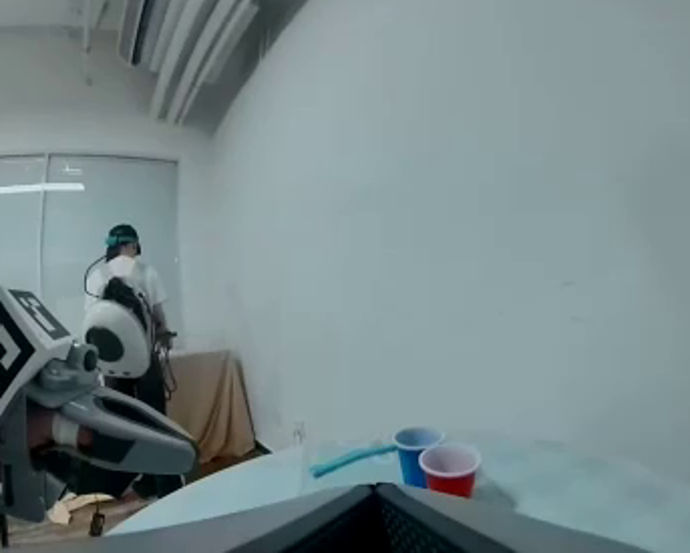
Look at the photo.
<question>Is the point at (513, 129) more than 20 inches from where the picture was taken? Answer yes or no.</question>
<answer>yes</answer>
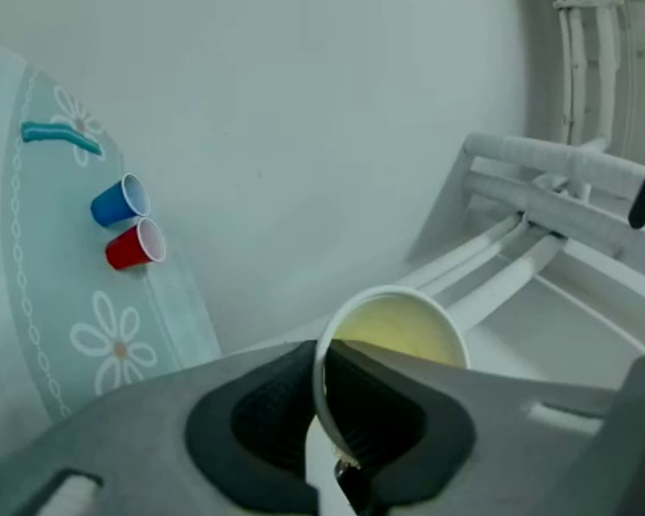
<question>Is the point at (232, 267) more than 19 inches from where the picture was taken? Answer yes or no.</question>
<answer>yes</answer>
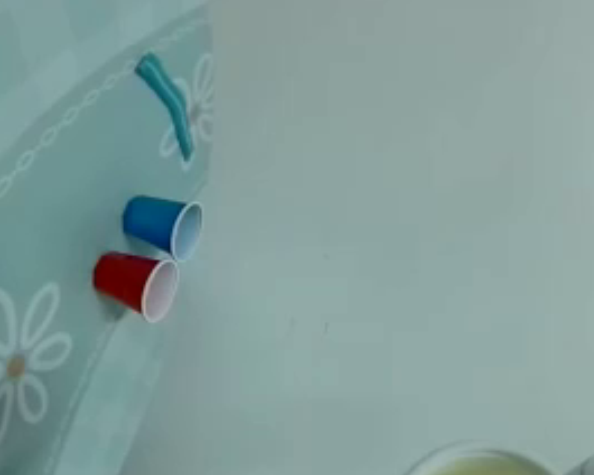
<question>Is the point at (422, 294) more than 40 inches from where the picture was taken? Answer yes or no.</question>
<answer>no</answer>
